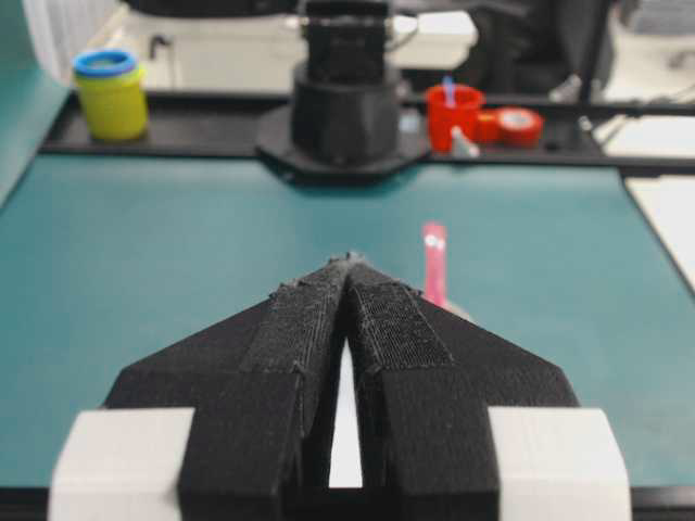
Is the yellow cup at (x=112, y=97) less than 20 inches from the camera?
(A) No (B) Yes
A
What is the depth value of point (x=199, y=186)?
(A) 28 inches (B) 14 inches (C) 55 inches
A
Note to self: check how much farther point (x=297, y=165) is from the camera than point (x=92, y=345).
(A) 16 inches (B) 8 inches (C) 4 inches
B
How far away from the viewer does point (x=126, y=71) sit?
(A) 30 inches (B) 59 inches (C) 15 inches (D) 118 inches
A
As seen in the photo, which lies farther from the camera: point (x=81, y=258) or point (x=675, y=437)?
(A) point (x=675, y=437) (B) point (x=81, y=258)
B
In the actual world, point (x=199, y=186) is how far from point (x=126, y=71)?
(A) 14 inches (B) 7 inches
B
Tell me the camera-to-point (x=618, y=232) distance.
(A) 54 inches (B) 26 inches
B
